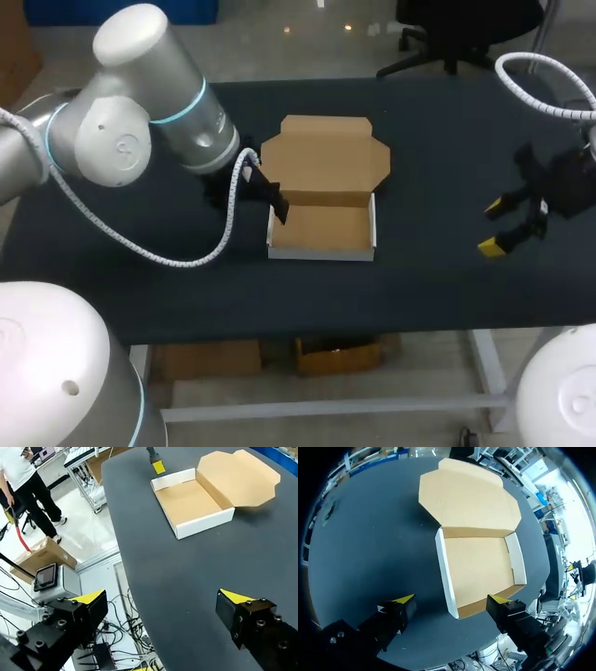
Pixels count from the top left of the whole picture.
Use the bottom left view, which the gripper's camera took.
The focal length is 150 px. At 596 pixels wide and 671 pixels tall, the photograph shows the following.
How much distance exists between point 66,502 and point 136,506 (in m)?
2.302

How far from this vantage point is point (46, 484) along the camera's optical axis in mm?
2591

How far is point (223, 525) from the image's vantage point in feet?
0.994

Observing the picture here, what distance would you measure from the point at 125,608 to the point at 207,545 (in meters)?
0.865

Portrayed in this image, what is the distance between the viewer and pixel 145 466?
1.704ft

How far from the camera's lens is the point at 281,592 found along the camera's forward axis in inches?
7.86

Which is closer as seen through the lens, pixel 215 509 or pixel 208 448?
pixel 215 509

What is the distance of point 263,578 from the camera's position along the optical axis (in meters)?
0.225

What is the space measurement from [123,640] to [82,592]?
1.650 feet

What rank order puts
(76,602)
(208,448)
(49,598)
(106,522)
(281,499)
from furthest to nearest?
1. (106,522)
2. (49,598)
3. (208,448)
4. (281,499)
5. (76,602)

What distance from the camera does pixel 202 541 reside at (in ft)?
0.985

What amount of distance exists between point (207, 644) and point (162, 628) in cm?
8.4

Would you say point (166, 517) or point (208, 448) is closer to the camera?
point (166, 517)

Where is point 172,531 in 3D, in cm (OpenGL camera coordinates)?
(5.2, 6.2, -33.3)

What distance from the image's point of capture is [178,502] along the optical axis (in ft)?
1.219

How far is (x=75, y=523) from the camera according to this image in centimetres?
172.5

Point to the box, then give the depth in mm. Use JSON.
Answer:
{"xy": [192, 502], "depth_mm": 358}

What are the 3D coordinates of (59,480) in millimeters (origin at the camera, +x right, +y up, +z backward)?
(-2127, 1709, -2659)
